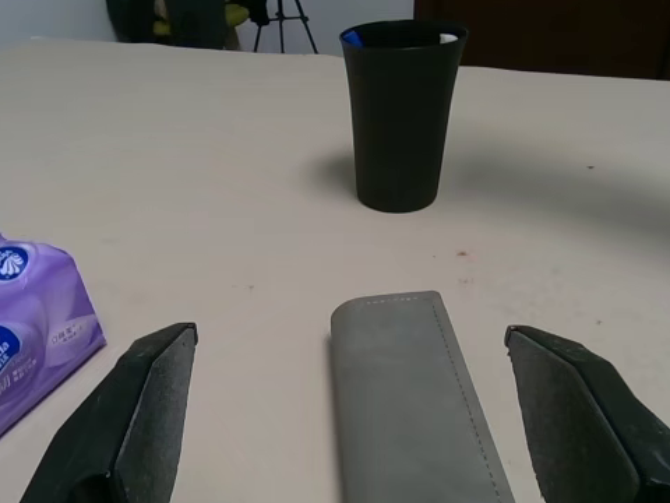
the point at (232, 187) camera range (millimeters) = 443
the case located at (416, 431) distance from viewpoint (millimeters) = 204
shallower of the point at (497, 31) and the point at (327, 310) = point at (327, 310)
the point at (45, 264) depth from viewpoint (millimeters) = 249
